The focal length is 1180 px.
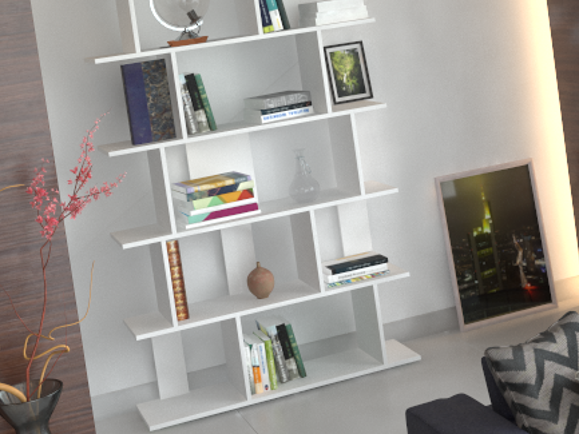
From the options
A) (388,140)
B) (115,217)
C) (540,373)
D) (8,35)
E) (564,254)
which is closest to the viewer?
(8,35)

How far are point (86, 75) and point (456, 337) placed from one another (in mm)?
1979

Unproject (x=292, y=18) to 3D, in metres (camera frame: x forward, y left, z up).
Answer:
(4.98, -0.01, 0.84)

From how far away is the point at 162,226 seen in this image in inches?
191

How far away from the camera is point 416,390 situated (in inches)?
187

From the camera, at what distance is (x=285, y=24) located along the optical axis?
15.7 ft

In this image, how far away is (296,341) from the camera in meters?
5.22

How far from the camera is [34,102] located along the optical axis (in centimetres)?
185

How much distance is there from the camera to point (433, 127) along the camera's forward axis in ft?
17.3

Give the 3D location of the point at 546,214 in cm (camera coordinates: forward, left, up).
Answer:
(551, -120, 1)

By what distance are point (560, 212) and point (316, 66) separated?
150cm

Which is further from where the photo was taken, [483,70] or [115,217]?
[483,70]

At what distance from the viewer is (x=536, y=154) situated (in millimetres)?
5455

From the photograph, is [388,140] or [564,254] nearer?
[388,140]

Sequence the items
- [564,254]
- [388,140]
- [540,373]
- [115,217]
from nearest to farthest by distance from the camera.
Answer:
[540,373] < [115,217] < [388,140] < [564,254]

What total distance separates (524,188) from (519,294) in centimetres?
48

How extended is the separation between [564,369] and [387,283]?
7.76ft

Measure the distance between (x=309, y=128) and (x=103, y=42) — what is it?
95 cm

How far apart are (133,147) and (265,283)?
2.61 feet

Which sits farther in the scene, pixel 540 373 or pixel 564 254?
pixel 564 254

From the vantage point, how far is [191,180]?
488cm

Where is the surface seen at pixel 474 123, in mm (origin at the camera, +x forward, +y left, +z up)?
(5336, -839, 422)

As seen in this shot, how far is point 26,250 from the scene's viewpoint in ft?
6.16
